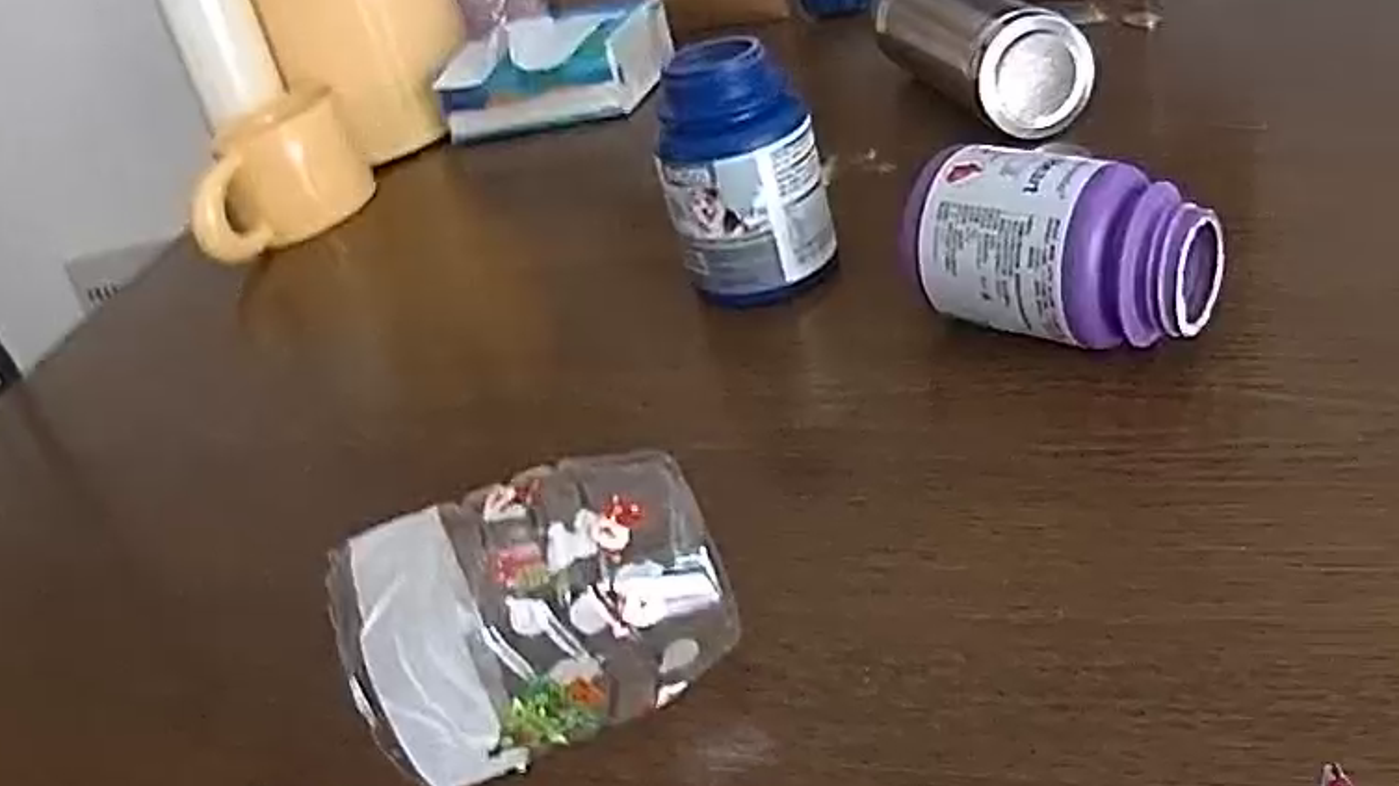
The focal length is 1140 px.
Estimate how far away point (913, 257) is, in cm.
38.4
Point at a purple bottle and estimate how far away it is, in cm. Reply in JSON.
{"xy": [1048, 244], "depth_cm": 34.9}
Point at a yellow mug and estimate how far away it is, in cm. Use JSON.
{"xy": [285, 177], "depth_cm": 63.0}
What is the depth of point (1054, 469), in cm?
34.1
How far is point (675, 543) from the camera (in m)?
0.273
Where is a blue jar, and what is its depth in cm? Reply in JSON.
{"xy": [740, 144], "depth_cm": 41.5}
